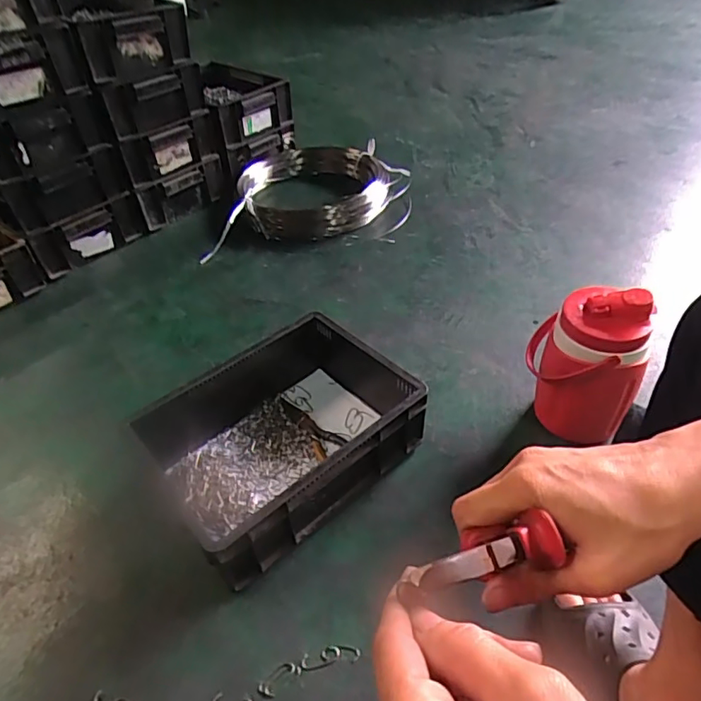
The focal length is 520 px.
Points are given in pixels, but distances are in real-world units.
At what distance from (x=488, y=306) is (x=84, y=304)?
0.82 m

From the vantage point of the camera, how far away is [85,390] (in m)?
0.91

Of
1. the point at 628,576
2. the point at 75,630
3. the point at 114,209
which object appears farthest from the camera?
the point at 114,209

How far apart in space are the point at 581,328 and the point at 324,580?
1.431 feet

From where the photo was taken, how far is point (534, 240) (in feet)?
3.73

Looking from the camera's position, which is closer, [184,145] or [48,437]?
[48,437]

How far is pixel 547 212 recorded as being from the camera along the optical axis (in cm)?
121.7

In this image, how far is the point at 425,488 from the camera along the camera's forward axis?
71.5 cm

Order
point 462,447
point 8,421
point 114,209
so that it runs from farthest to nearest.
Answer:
point 114,209
point 8,421
point 462,447

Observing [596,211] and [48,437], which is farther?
[596,211]

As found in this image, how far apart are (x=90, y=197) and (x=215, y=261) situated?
29.4 centimetres

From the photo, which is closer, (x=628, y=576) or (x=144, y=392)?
(x=628, y=576)

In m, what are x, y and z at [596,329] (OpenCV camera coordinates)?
(0.298, -0.025, 0.636)

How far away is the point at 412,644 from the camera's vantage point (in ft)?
0.62

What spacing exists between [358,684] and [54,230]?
1035mm

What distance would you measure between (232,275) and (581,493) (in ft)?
3.25

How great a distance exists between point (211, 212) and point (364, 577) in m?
1.05

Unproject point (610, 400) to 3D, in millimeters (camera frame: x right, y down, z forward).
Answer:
(342, 65, 688)

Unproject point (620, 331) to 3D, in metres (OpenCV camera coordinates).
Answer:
(0.323, -0.022, 0.627)

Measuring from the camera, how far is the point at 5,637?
0.60 m

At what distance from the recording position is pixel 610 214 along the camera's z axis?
119.7 centimetres

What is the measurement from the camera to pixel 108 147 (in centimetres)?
111.4

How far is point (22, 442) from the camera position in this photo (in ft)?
2.70
